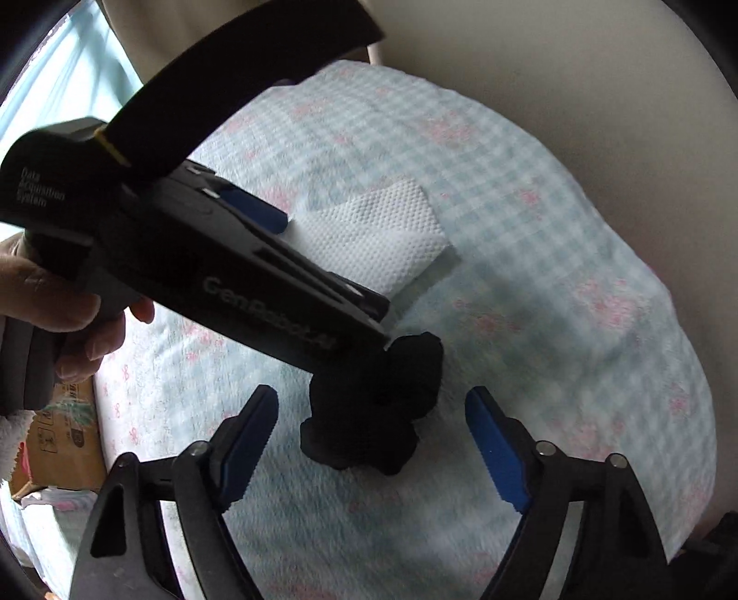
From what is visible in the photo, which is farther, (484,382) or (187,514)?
(484,382)

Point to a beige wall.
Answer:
(600, 69)

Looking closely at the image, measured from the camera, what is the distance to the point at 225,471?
0.064 metres

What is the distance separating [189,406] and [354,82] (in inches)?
15.01

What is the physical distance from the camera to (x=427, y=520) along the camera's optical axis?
0.110m

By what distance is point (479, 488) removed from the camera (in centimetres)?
11.1

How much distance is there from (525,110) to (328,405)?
0.450m

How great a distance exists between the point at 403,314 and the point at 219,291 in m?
0.108

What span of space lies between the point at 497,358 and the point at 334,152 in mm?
206

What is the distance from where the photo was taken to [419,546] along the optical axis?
0.105 m

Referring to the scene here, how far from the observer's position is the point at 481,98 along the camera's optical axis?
343mm

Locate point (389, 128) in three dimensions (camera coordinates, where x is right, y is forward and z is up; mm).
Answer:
(18, 215, 168)

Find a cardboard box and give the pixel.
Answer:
(60, 439)

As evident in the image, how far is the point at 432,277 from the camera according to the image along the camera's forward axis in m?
0.159

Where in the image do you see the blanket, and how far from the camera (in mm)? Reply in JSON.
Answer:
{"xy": [554, 277], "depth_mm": 145}

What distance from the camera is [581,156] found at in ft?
0.815

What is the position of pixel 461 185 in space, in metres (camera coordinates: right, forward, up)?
(0.065, 0.180, 0.092)

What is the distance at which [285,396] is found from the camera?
0.484 feet

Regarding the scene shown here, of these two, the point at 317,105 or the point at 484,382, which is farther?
the point at 317,105

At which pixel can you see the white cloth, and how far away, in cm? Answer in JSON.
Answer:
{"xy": [383, 236], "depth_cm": 17.1}
